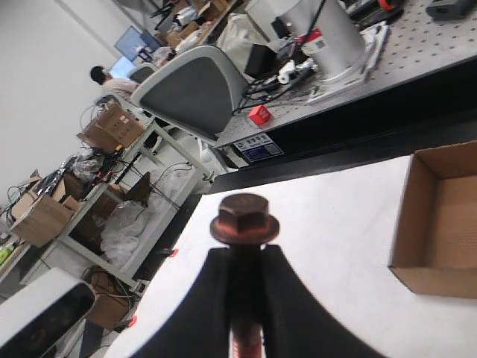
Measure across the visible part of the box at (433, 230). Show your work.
True size: about 15.7 cm
Edges: (433, 148), (433, 294)
Size in pixels = 294 - 148 = 146 px
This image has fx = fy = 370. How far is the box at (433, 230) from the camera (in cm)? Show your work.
Depth = focal length * true size / size in pixels = 370 * 15.7 / 146 = 39.8 cm
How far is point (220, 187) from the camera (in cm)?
90.2
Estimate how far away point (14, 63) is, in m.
3.47
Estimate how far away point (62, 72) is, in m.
3.67
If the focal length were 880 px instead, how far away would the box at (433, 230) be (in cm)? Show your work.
Depth = focal length * true size / size in pixels = 880 * 15.7 / 146 = 94.6 cm
